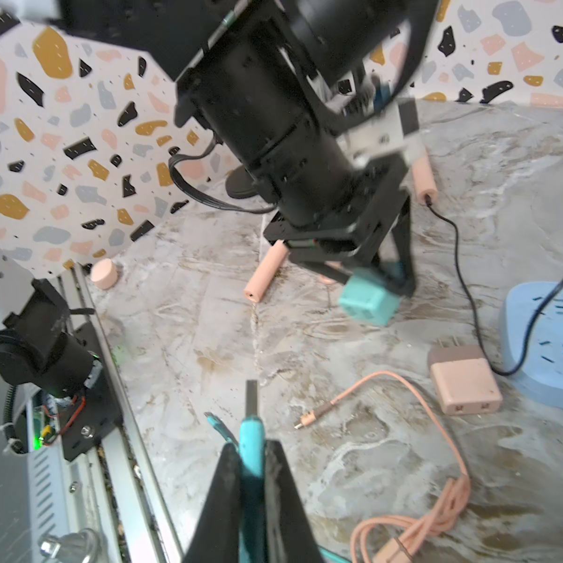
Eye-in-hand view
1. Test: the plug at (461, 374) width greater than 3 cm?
yep
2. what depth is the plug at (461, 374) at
25.2 cm
